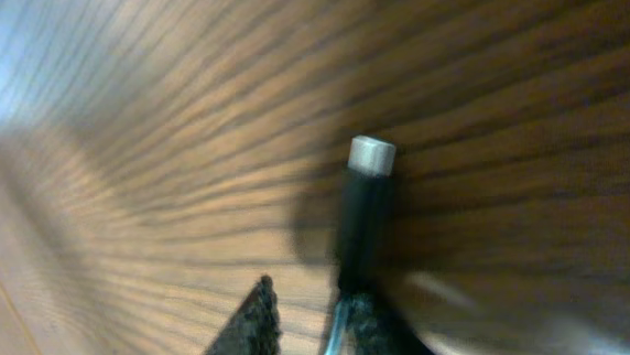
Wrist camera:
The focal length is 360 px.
From the camera, how far is pixel (362, 141)? -> approx. 7.9 cm
How far off is pixel (76, 276) from whoever took this picture? -> approx. 27.6 cm
between pixel (522, 273) and pixel (274, 190) which is further from camera -> pixel (274, 190)
How far away does pixel (140, 18) sit from the point where this was shot? -> approx. 11.1 cm
What is the Euclidean distance between pixel (178, 344) and pixel (362, 141)? -> approx. 17.5 cm
How long would a straight line from pixel (140, 18) to pixel (76, 276) be? -> approx. 25.0 cm
